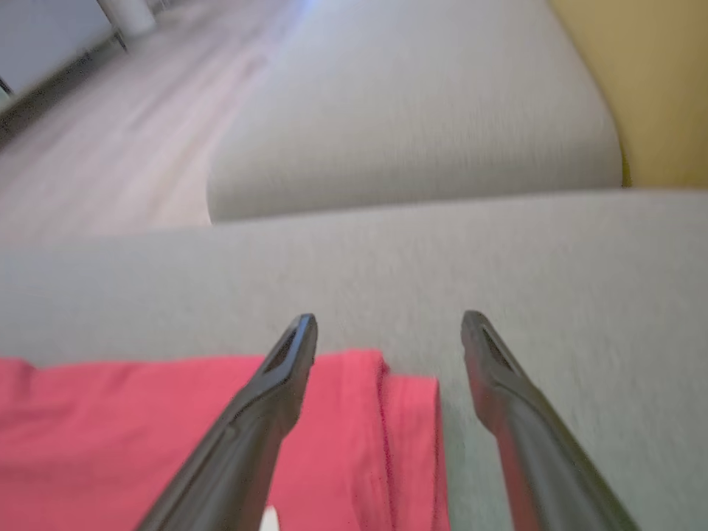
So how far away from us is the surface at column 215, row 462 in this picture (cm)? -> 6.4 cm
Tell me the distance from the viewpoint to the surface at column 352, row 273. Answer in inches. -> 11.1 in
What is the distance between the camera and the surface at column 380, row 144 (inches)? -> 17.9 in
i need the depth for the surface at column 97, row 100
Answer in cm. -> 202.6 cm
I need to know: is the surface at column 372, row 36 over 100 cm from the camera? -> no
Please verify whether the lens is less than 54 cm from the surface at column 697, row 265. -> yes
